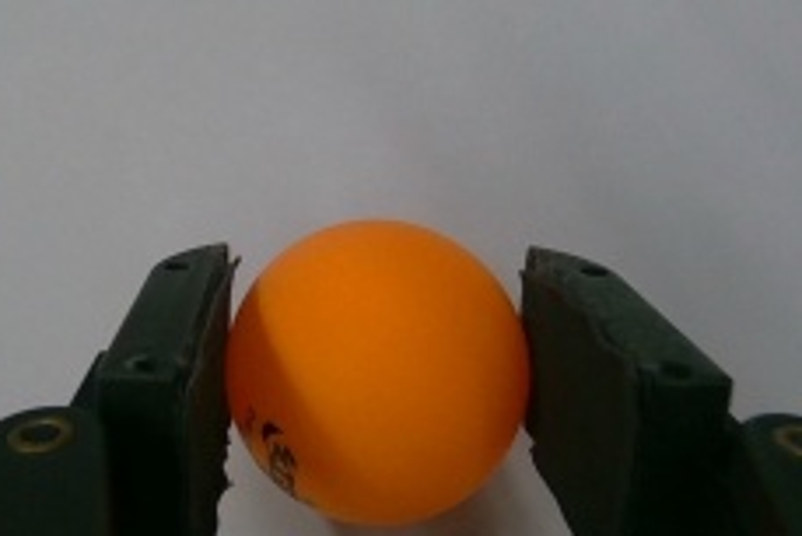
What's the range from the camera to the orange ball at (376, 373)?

About 7.4 centimeters from the camera.

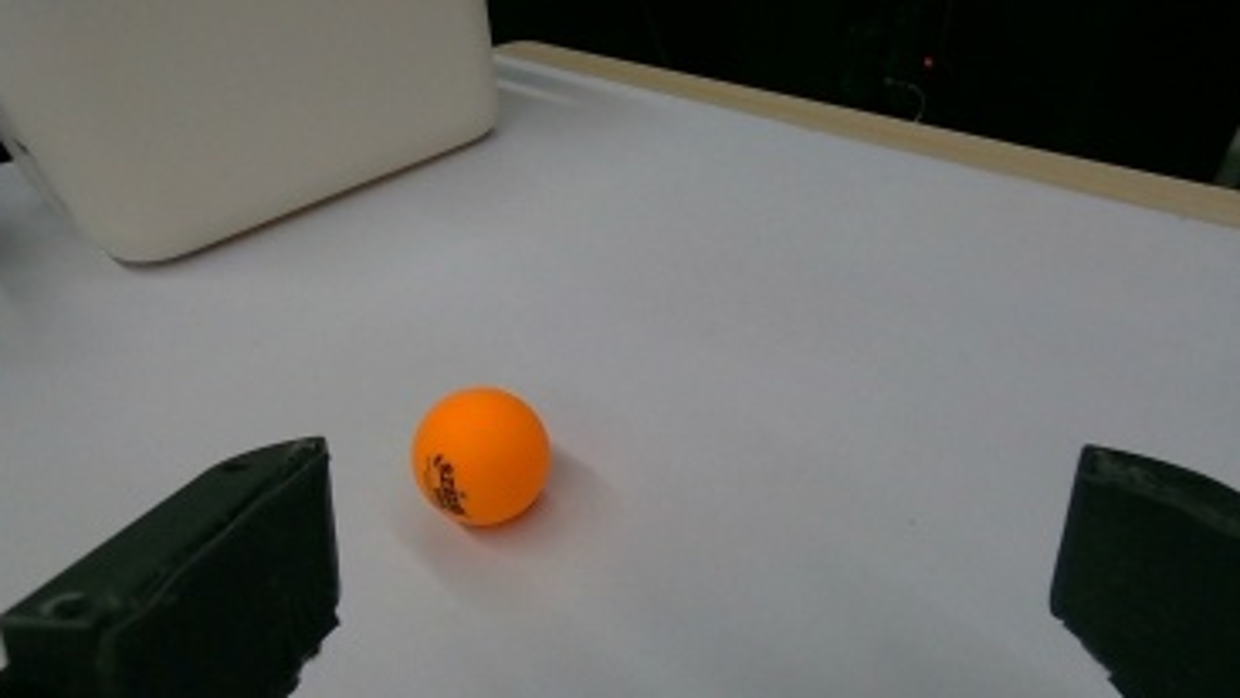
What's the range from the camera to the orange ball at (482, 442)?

About 20.2 centimeters from the camera.

